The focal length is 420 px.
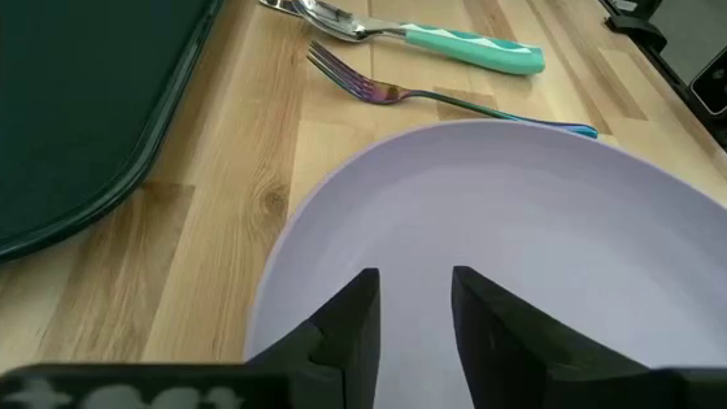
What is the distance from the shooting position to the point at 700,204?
0.692ft

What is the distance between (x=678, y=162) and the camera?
0.292 metres

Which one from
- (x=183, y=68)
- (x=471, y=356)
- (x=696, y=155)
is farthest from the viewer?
(x=696, y=155)

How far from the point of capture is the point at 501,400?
0.074 meters

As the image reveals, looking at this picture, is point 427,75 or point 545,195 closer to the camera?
point 545,195

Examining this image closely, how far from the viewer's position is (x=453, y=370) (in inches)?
6.42

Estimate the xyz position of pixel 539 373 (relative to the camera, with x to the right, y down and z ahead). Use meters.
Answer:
(0.026, 0.025, 0.060)

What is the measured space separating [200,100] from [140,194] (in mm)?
73

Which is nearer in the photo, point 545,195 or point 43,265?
point 43,265

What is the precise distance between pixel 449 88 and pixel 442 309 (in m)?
0.177

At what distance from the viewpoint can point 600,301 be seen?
19.7cm

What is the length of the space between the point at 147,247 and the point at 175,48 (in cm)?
14.9

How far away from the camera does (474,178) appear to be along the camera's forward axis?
22.2 centimetres

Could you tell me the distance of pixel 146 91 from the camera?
0.237 m

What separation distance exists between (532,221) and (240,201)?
0.495ft

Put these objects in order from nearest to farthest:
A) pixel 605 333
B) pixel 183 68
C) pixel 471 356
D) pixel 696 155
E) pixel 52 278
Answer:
pixel 471 356 < pixel 52 278 < pixel 605 333 < pixel 183 68 < pixel 696 155

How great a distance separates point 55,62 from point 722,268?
0.371 m

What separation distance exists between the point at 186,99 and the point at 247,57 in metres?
0.057

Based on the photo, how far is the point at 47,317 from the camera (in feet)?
0.502

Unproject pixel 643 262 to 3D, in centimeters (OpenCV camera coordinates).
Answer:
(14.8, 3.1, 21.4)

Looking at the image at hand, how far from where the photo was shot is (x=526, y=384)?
0.064 m

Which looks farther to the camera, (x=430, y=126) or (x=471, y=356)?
(x=430, y=126)

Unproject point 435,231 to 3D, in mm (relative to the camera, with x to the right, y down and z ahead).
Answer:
(36, 14, 209)
